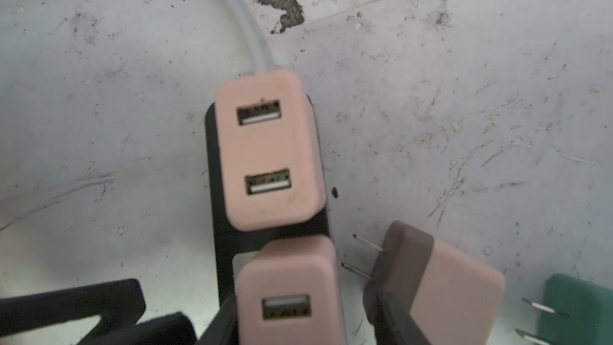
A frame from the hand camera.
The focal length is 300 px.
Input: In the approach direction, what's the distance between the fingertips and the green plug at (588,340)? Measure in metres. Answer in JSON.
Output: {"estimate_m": 0.006}
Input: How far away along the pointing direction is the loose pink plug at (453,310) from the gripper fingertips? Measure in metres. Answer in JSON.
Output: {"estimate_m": 0.014}
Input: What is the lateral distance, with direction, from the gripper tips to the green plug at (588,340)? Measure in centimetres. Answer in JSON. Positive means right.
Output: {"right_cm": 10.9}
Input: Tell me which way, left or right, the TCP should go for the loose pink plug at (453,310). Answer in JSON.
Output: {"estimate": "right"}
